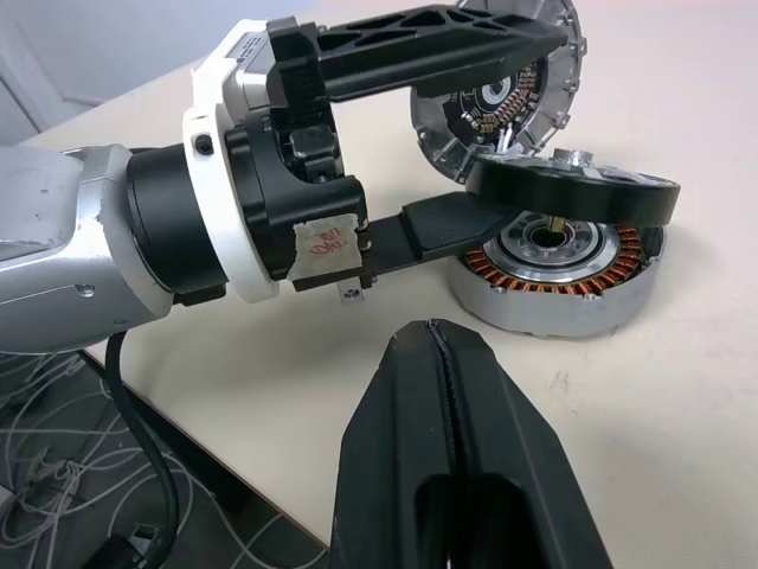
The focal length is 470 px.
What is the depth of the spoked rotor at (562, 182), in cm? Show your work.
True size ~ 7.0 cm
Endpoints: (473, 165), (674, 205)
Size in pixels = sqrt((674 - 473)**2 + (205 - 165)**2) = 205 px
Distance from the camera = focal length * true size / size in pixels = 470 * 7.0 / 205 = 16.0 cm
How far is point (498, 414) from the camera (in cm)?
6.6
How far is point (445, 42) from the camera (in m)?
0.126
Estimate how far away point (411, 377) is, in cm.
7.2
